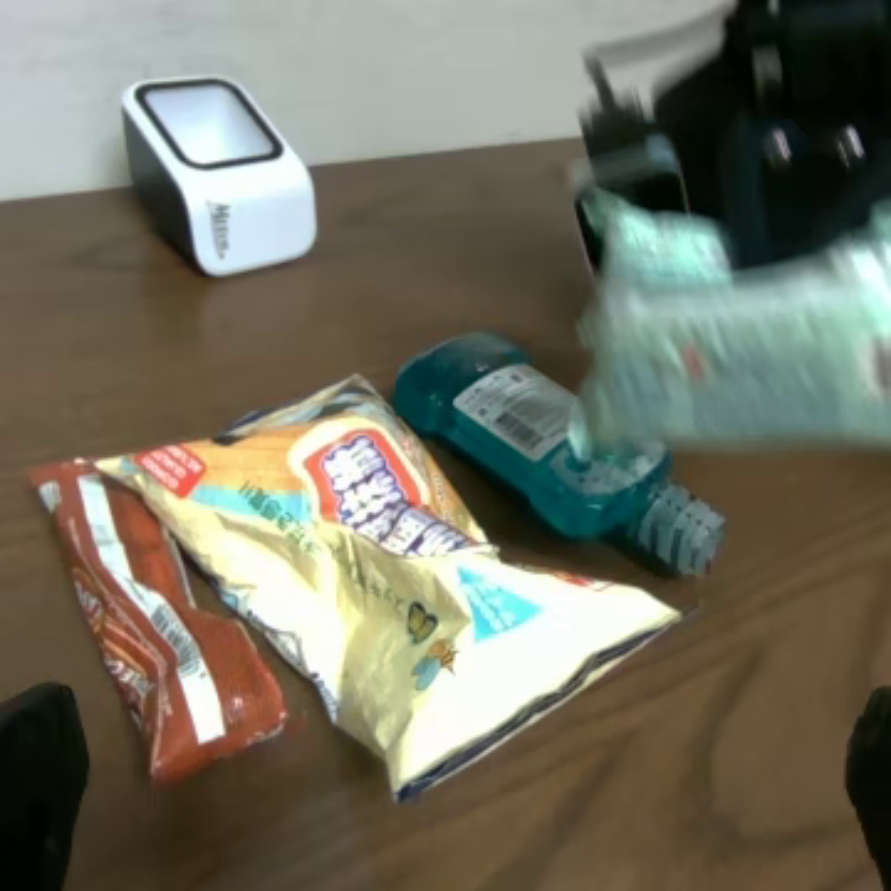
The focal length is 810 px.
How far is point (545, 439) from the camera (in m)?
0.371
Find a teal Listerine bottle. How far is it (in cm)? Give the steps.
Pixel: (481, 404)
Edge pixels: (419, 357), (711, 558)
Apparent size = √((711 - 419)² + (558 - 357)²) = 354 px
Physical size ≈ 17.2 cm
Distance = focal length · physical size / apparent size = 810 · 17.2 / 354 = 39.4 cm
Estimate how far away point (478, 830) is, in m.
0.267
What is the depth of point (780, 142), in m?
0.234
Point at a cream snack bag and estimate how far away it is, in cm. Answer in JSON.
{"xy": [446, 642], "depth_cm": 24.5}
